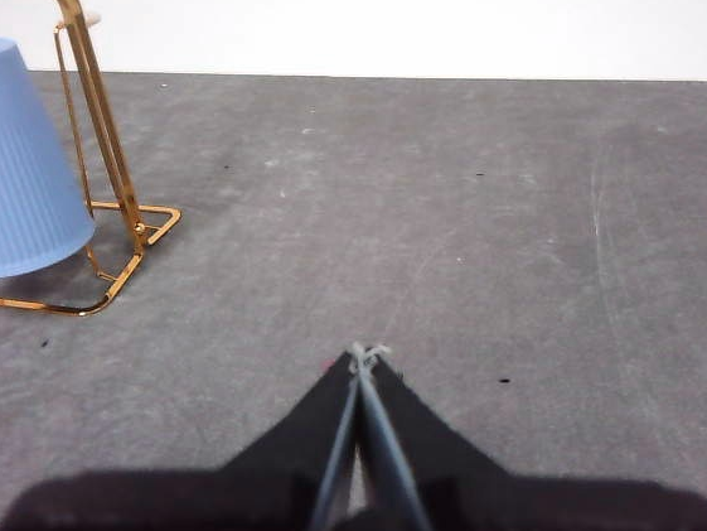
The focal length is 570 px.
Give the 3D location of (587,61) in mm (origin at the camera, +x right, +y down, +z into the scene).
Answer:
(288, -252, 692)

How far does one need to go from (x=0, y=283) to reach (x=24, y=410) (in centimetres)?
12.3

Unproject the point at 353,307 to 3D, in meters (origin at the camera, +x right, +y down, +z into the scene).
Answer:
(0.000, 0.025, 0.339)

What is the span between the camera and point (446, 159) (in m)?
0.511

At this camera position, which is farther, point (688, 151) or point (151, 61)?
point (151, 61)

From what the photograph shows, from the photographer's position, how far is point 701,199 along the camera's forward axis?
0.437 m

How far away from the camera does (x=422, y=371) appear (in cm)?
29.3

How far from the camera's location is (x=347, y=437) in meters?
0.104

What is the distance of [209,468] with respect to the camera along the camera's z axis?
24.8cm

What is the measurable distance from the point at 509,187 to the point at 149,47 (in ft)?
1.732

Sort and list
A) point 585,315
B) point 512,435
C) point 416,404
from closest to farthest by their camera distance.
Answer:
point 416,404 < point 512,435 < point 585,315

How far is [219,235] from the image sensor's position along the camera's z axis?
0.410 meters

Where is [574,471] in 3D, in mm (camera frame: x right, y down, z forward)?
(94, 88, 244)

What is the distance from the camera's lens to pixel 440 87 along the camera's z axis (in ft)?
2.252

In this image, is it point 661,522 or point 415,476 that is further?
point 415,476

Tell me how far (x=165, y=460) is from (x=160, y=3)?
2.072 ft

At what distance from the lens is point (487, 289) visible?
1.149ft

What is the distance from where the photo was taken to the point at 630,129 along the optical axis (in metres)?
0.559

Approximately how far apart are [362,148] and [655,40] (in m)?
0.407

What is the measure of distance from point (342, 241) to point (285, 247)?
0.040m

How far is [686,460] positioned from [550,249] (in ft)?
0.555

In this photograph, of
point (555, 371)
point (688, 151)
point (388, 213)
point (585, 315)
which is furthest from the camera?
point (688, 151)

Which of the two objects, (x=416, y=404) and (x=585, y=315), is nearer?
(x=416, y=404)
